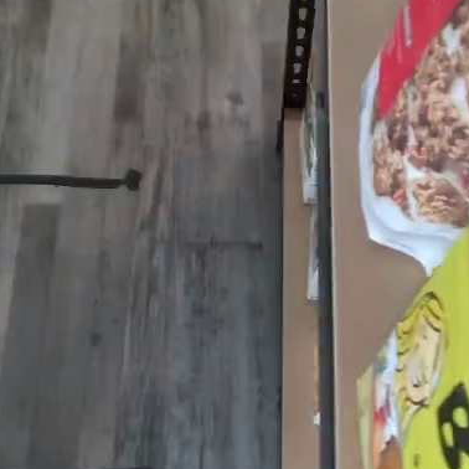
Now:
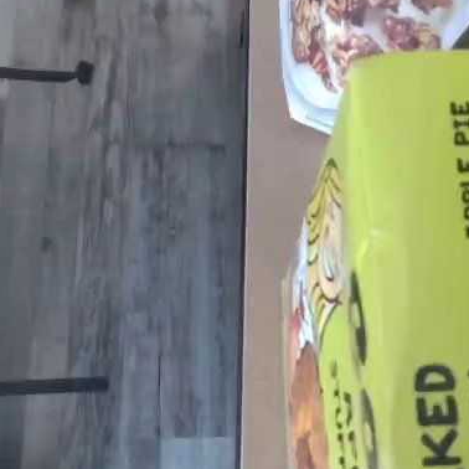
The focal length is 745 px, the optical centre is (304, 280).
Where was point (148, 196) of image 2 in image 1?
[191, 292]
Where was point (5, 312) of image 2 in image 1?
[55, 404]
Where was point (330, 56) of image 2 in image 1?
[411, 193]
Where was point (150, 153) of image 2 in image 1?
[193, 252]
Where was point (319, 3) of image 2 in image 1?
[402, 152]
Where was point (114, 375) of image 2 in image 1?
[158, 466]
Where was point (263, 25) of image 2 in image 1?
[342, 161]
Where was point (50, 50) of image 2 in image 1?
[101, 159]
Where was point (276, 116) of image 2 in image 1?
[356, 237]
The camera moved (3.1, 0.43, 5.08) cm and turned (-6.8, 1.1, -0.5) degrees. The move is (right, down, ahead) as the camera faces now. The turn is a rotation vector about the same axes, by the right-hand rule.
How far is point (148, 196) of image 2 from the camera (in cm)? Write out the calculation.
In image 1: (191, 292)
Lens distortion: small
Corrected for the turn = (191, 292) rotated by (6.8, -1.1, 0.5) degrees = (176, 202)
Disparity in x = 176 - 148 = 28 px
Pixels from centre = 176 - 304 = -128 px
Depth = (focal length × move right - pixels from centre × move ahead) / disparity = (745 × 3.1 - (-128) × 5.08) / 28 = (2309.5 - (-650.24)) / 28 = 2959.74 / 28 = 105.7 cm
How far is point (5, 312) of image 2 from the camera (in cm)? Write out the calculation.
In image 1: (55, 404)
Lens distortion: small
Corrected for the turn = (55, 404) rotated by (6.8, -1.1, 0.5) degrees = (42, 313)
Disparity in x = 42 - 5 = 37 px
Pixels from centre = 42 - 304 = -262 px
Depth = (focal length × move right - pixels from centre × move ahead) / disparity = (745 × 3.1 - (-262) × 5.08) / 37 = (2309.5 - (-1330.96)) / 37 = 3640.46 / 37 = 98.4 cm
